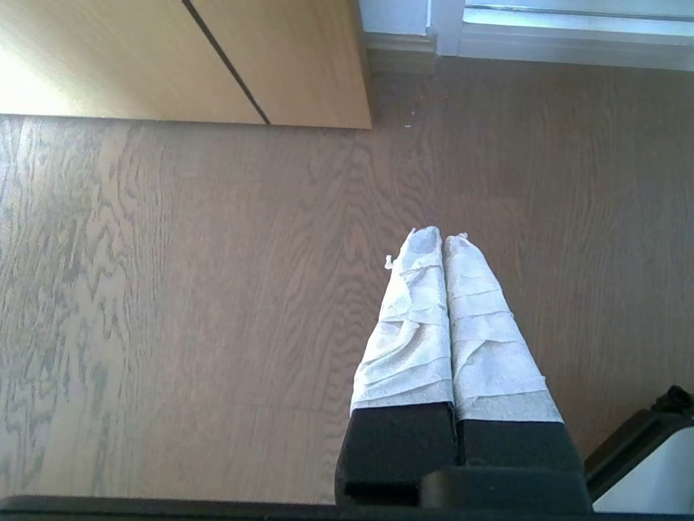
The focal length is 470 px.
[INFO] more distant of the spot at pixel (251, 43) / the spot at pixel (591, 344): spot at pixel (591, 344)
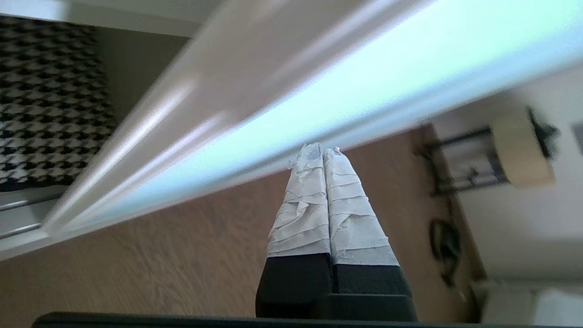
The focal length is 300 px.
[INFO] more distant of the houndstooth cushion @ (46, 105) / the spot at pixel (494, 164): spot at pixel (494, 164)
